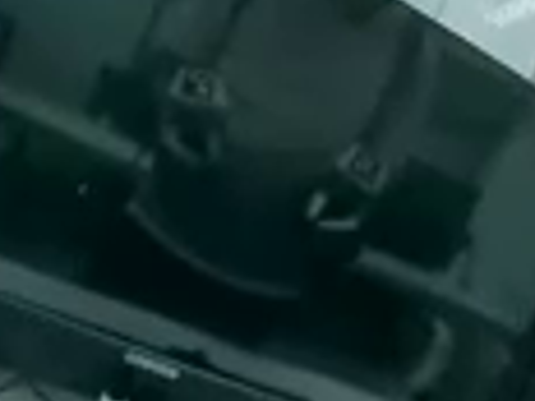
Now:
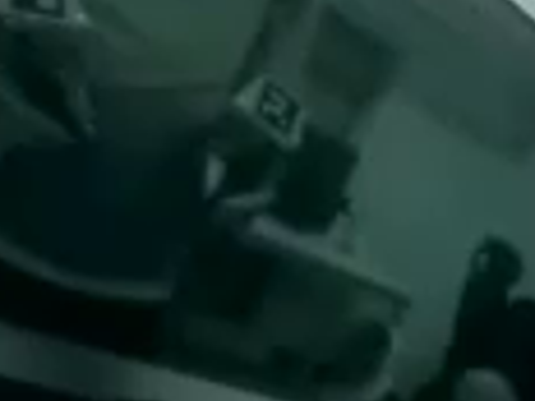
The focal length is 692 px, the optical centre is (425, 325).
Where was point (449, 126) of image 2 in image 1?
[351, 92]
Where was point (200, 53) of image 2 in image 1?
[161, 49]
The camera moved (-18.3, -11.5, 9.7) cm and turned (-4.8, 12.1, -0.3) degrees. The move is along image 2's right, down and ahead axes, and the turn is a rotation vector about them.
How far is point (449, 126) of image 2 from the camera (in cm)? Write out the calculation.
Same point in image 1: (351, 92)
Lens distortion: too large to triangulate
Depth ≈ 40.2 cm
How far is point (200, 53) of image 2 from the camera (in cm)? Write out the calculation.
Same point in image 1: (161, 49)
Lens distortion: too large to triangulate
Depth ≈ 31.5 cm
